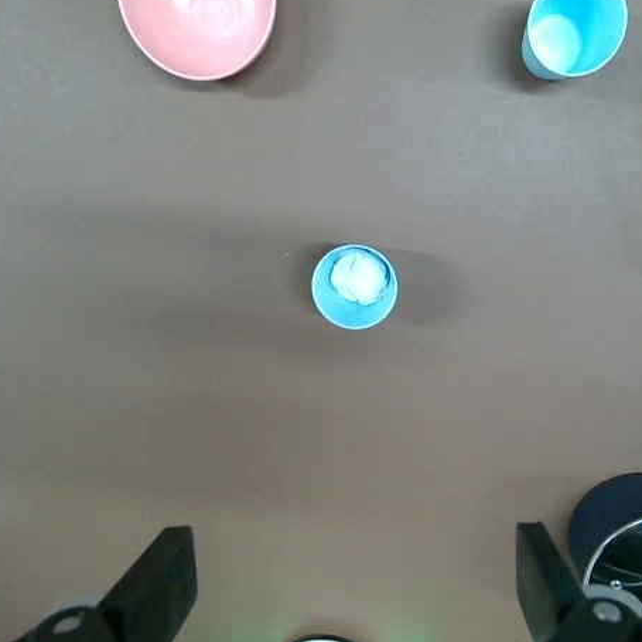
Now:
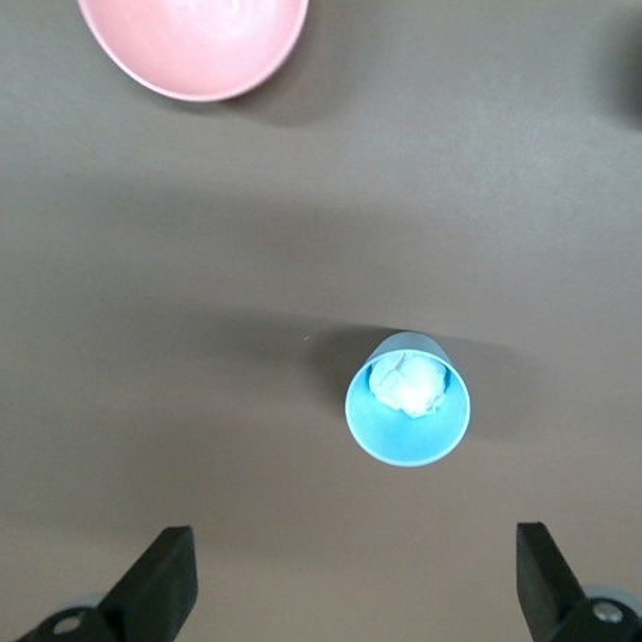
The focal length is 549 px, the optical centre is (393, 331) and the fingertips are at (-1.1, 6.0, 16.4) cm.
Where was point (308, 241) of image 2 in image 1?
[285, 181]
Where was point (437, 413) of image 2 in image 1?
[381, 301]
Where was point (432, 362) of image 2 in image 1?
[375, 261]
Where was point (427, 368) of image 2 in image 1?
[372, 266]
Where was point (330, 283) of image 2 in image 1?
[302, 211]
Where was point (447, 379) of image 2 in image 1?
[387, 276]
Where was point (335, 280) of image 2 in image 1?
[306, 209]
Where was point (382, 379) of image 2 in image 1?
[341, 277]
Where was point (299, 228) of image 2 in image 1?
[278, 172]
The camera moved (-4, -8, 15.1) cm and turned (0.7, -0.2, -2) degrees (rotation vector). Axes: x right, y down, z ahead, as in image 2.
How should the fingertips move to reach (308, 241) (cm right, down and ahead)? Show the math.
In image 1: (285, 181)
Lens distortion: small
With the camera's turn undone = (285, 181) rotated by (-0.7, 0.2, 2) degrees = (293, 185)
Parallax in y = 185 - 241 = -56 px
Pixels from centre = 185 - 331 = -146 px
Depth = (focal length · move down - pixels from centre · move ahead) / parallax = (549 · (-8) - (-146) · 15.1) / (-56) = (-4392 - (-2204.6)) / (-56) = -2187.4 / (-56) = 39.1 cm
Right of the camera = (x - centre x) · depth / focal length = (308 - 393) · 39.1 / 549 = -6.1 cm
Down from the camera = (y - centre y) · depth / focal length = (241 - 331) · 39.1 / 549 = -6.4 cm
From the fingertips = (right, down, depth) - fingertips = (-6.1, -6.4, 39.1) - (-1.1, 6.0, 16.4) = (-5.0, -12.4, 22.7) cm
Is that point where the fingertips would close? no
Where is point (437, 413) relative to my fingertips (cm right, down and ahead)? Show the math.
In image 1: (381, 301)
Lens distortion: small
With the camera's turn undone = (381, 301) rotated by (-0.7, 0.2, 2) degrees = (384, 307)
Parallax in y = 307 - 413 = -106 px
Pixels from centre = 307 - 331 = -24 px
Depth = (focal length · move down - pixels from centre · move ahead) / parallax = (549 · (-8) - (-24) · 15.1) / (-106) = (-4392 - (-362.4)) / (-106) = -4029.6 / (-106) = 38.0 cm
Right of the camera = (x - centre x) · depth / focal length = (437 - 393) · 38.0 / 549 = 3.0 cm
Down from the camera = (y - centre y) · depth / focal length = (413 - 331) · 38.0 / 549 = 5.7 cm
From the fingertips = (right, down, depth) - fingertips = (3.0, 5.7, 38.0) - (-1.1, 6.0, 16.4) = (4.1, -0.3, 21.6) cm
Is that point where the fingertips would close? no
